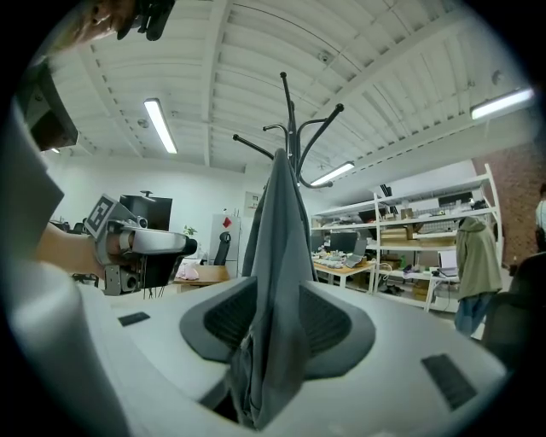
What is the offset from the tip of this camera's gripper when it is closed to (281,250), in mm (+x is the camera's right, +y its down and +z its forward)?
(19, -1, 82)

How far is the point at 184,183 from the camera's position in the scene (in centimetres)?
263.9

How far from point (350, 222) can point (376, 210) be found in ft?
6.855

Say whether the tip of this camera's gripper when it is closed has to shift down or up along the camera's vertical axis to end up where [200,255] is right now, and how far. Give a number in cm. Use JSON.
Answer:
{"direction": "down", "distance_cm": 61.9}

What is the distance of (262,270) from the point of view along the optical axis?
177 mm

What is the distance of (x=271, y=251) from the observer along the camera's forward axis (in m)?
0.189

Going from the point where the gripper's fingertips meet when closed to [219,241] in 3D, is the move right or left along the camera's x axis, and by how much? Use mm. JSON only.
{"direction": "left", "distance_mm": 952}

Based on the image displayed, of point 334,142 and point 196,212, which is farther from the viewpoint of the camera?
point 196,212

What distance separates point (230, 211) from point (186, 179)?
1.326 meters

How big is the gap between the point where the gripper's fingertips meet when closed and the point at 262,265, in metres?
0.077

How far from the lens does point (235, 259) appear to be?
7.632ft

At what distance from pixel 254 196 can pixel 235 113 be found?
1855 millimetres

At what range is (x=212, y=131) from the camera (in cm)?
194.4

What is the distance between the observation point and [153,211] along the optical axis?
182.5 cm

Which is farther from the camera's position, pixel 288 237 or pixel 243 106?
pixel 243 106

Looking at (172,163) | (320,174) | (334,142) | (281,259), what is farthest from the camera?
(320,174)

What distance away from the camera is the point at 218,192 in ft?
9.631

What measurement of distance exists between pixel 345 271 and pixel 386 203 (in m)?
1.640

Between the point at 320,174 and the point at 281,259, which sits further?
the point at 320,174

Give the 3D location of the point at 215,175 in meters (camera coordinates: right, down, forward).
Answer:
(-1.431, -0.994, 2.957)

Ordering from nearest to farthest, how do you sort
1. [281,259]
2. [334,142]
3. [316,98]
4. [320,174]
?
[281,259], [316,98], [334,142], [320,174]

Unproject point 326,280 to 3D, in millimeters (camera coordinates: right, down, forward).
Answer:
(1313, 1609, 2875)

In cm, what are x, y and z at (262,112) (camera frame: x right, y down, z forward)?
(-16.2, -152.0, 159.6)

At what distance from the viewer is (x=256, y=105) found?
1475 millimetres

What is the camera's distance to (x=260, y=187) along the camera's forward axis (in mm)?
3223

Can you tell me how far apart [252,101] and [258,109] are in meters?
0.144

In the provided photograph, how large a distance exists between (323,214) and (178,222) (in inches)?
144.57
